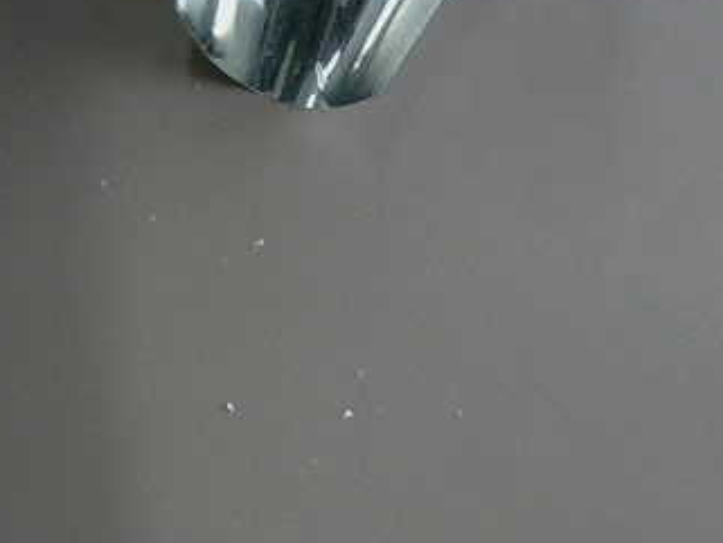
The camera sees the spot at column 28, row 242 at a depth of 13.3 in.
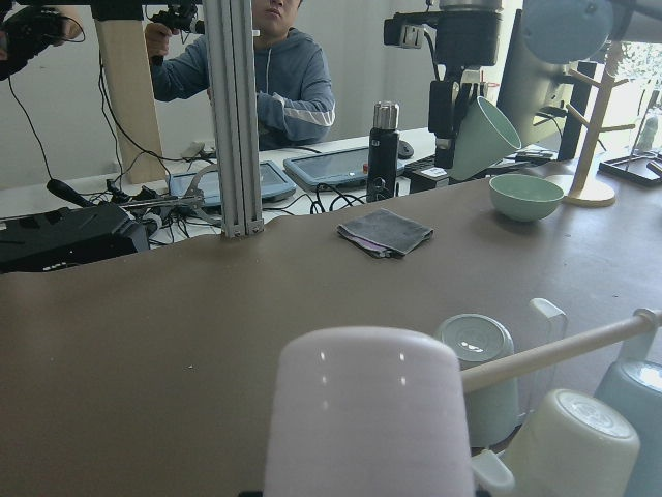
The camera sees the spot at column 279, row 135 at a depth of 61.0 in.
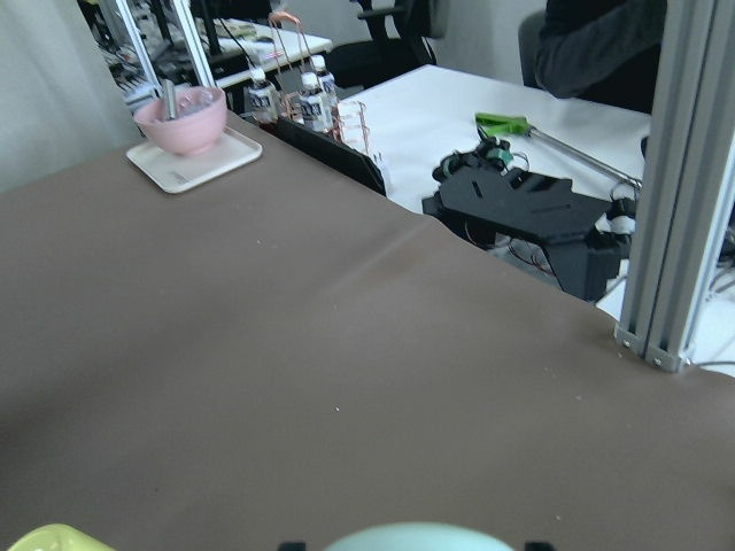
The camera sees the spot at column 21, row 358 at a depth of 28.0 in.
